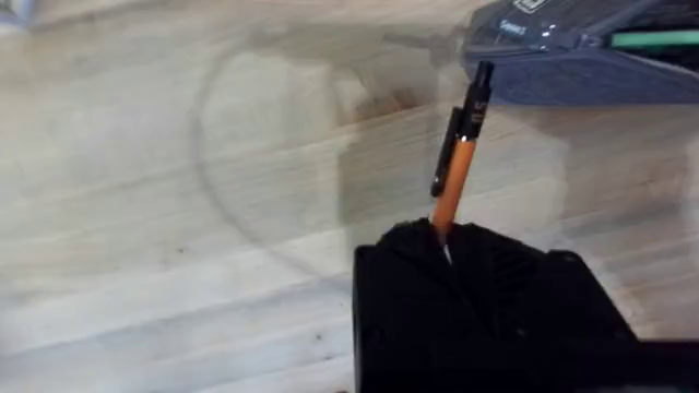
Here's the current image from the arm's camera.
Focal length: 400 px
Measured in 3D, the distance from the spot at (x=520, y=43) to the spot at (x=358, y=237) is 21.0cm.
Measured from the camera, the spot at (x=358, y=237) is 38.2cm away.
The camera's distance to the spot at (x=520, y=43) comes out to 26.8cm.
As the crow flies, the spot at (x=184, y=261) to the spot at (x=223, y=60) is 19.2cm.
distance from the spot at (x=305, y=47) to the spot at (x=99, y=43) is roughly 17.0cm
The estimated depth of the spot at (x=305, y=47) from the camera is 33.4cm.
